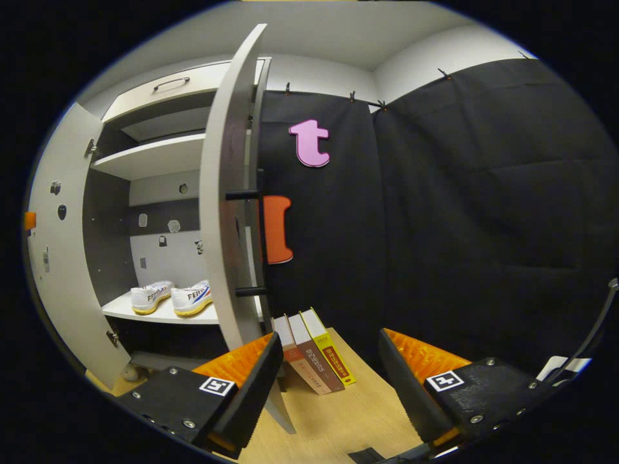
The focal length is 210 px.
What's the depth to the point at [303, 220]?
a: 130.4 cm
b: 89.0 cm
b
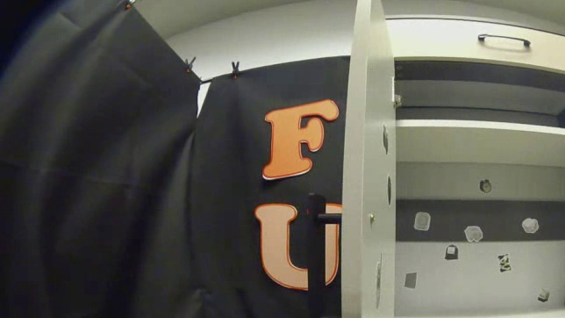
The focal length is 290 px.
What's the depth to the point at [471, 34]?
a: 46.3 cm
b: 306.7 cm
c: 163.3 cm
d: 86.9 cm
a
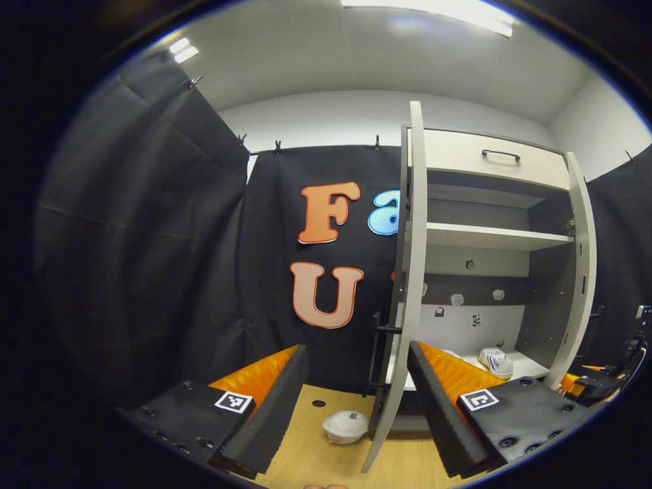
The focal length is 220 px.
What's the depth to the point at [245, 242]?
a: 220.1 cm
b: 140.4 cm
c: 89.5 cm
c
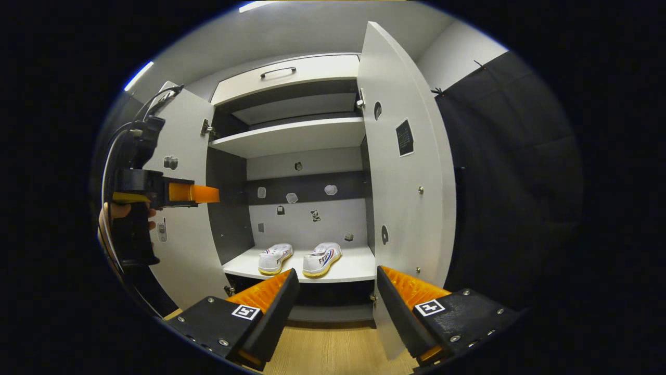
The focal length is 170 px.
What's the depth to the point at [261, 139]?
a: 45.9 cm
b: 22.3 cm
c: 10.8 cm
a
